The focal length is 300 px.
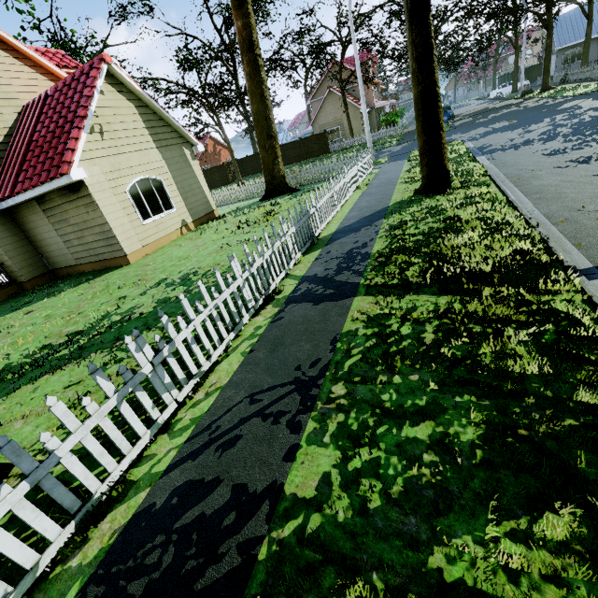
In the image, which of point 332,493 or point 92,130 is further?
point 92,130

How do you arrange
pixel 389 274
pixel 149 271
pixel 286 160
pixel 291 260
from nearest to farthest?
1. pixel 389 274
2. pixel 291 260
3. pixel 149 271
4. pixel 286 160

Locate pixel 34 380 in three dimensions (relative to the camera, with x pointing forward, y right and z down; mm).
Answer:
(4996, -4426, 1366)

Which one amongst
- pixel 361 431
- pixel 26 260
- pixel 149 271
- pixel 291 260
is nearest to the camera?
pixel 361 431

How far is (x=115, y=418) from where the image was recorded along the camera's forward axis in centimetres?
366

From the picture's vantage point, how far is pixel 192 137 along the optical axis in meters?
14.1

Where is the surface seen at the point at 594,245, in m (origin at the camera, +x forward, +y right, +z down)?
(4.39, 4.34, -0.79)

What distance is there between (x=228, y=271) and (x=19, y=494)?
5513mm

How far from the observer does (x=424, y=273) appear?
15.6 ft

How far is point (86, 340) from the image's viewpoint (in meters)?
5.87

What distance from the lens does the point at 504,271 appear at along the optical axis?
4.32 m

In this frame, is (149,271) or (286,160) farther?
(286,160)

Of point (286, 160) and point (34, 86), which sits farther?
point (286, 160)

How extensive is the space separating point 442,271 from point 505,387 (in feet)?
7.96

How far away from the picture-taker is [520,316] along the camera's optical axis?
134 inches

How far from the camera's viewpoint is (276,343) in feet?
13.8

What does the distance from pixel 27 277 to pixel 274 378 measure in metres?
14.1

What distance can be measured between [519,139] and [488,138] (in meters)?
2.71

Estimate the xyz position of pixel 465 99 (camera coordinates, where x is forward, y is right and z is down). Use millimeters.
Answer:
(68625, 38280, -45786)

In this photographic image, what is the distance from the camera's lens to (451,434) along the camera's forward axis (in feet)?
8.02

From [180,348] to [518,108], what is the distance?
30532 millimetres

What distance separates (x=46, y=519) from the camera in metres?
2.33

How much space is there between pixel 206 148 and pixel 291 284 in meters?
48.6
